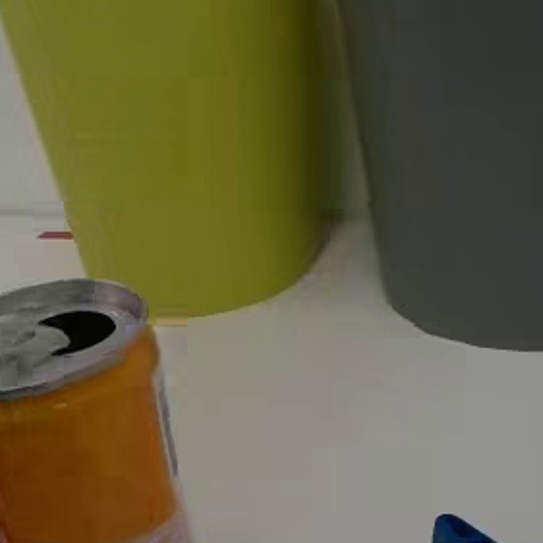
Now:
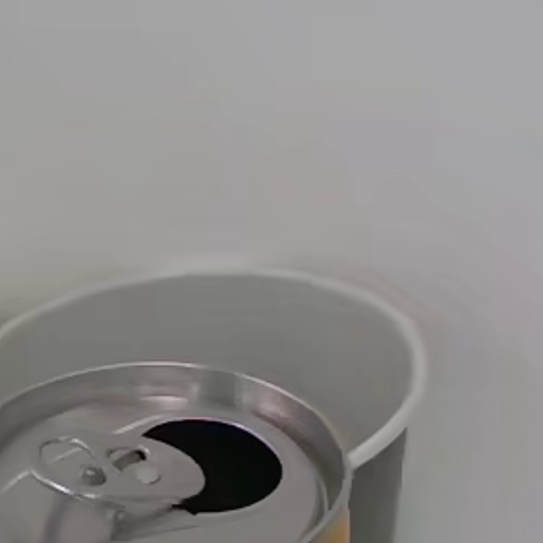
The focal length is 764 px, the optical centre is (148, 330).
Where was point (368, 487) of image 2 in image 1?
out of view
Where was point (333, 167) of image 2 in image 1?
out of view
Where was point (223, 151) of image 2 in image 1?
out of view
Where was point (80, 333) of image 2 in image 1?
out of view
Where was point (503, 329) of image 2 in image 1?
out of view
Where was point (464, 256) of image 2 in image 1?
out of view
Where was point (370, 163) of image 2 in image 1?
out of view
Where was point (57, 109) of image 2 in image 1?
out of view
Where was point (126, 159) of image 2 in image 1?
out of view
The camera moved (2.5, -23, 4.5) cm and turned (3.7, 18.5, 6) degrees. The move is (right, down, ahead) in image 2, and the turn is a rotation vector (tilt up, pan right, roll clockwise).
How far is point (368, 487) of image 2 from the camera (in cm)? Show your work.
Match in image 1: out of view, so can't triangulate
Depth: about 26.9 cm
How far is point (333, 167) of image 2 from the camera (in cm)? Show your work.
Match in image 1: out of view, so can't triangulate
Depth: about 38.4 cm
